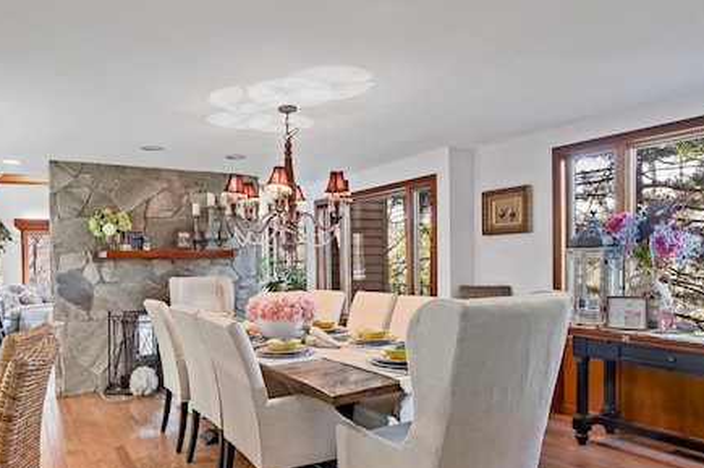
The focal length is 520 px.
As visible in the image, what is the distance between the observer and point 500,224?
4.73m

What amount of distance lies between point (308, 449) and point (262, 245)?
470 centimetres

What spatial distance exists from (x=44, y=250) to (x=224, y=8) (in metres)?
9.36

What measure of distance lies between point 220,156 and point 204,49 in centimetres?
251

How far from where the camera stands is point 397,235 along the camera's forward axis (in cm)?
570

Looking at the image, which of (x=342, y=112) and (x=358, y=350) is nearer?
(x=358, y=350)

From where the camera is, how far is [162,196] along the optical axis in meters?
5.37

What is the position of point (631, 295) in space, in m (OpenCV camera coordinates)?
(1.80, 0.41, 3.62)

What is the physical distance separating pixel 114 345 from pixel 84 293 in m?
0.60

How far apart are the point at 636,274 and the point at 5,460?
3.69m

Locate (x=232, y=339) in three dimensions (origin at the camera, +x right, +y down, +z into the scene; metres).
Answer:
(-0.52, 0.45, 2.16)

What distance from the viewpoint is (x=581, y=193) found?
4.31 metres

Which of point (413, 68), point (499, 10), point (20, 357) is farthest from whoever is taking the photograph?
point (413, 68)

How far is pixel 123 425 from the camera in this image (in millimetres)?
3779

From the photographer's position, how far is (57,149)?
435cm

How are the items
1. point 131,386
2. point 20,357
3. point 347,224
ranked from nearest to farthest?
1. point 20,357
2. point 131,386
3. point 347,224

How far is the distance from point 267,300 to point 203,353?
521 mm

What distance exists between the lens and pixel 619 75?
124 inches

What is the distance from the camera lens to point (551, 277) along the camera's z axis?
4.34 m

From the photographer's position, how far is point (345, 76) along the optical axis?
2899 millimetres

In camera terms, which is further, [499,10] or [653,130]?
[653,130]

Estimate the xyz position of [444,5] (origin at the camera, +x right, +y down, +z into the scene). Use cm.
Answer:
(35, -90, 218)

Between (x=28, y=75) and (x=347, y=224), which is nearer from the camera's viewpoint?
(x=28, y=75)
